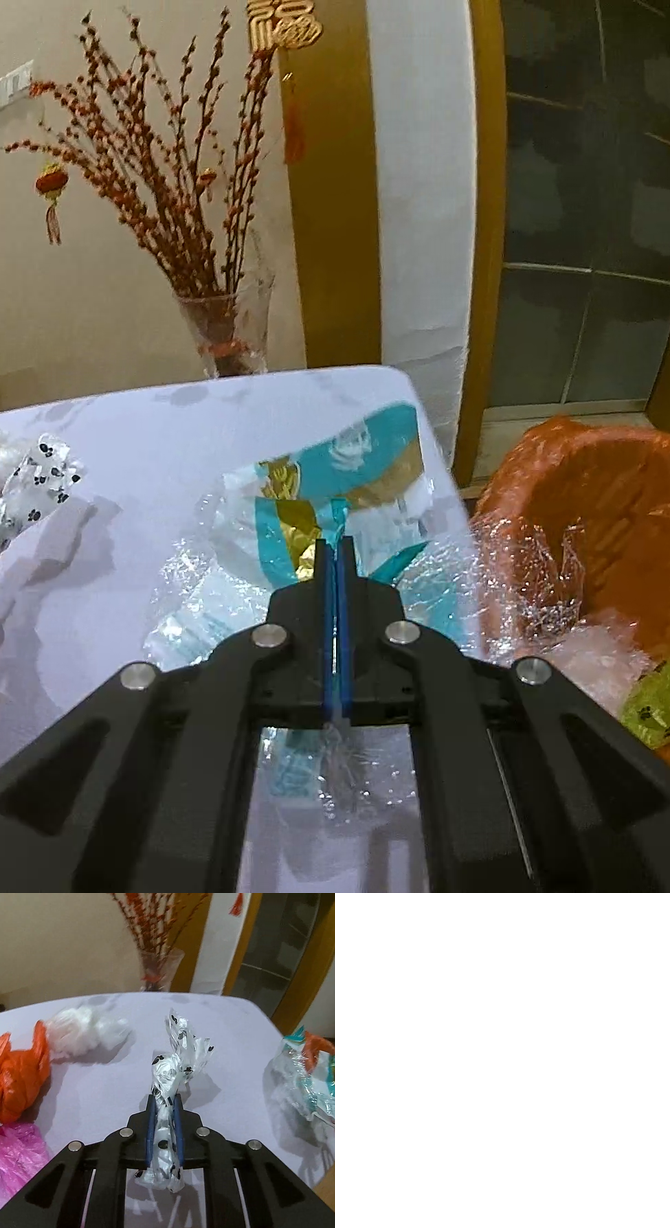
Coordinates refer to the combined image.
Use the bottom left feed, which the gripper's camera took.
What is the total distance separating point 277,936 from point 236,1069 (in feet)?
4.622

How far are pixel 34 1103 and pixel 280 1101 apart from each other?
0.997ft

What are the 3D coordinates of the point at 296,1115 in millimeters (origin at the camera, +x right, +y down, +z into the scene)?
(181, 78, 175)

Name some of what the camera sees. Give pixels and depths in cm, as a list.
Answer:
- lavender worktop (234, 1033): 26.4 cm
- twisted bag (166, 1126): 9.7 cm

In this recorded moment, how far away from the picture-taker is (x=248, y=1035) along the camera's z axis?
26.7 cm

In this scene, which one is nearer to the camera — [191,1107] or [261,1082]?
[191,1107]

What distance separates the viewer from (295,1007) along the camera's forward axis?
121.0cm

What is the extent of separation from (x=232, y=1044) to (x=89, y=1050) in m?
0.202

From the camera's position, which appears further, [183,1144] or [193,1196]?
[193,1196]

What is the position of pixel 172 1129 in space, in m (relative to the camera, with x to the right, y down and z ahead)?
(0.003, 0.041, 0.095)

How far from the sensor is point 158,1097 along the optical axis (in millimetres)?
112

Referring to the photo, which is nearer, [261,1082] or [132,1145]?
[132,1145]

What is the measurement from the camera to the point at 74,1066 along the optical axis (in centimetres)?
17.8

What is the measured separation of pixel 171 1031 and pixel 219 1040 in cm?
12.6

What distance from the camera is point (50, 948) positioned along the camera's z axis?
0.502m

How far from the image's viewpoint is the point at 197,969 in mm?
760

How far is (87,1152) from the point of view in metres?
0.065

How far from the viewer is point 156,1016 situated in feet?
0.849
